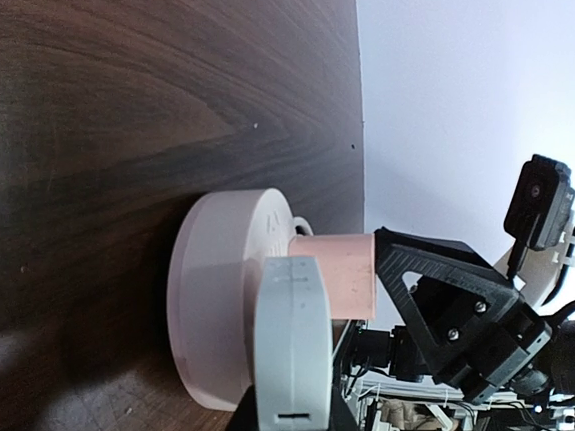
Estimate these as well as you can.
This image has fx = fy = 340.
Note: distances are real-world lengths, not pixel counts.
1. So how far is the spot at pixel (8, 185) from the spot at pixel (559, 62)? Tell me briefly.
About 0.817 m.
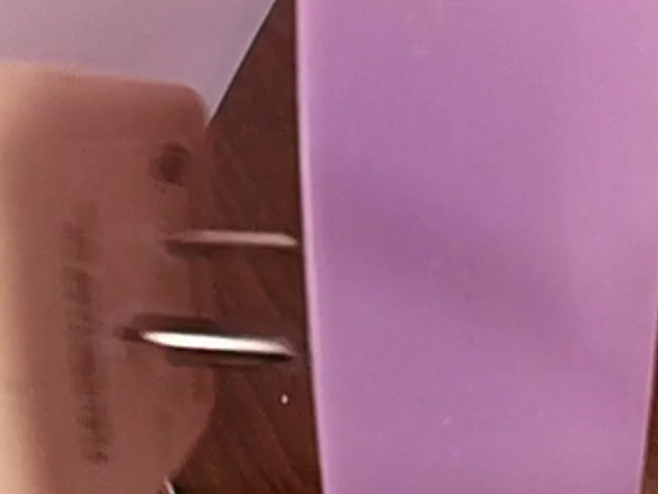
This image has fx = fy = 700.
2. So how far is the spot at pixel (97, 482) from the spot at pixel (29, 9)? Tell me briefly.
About 0.401 m.
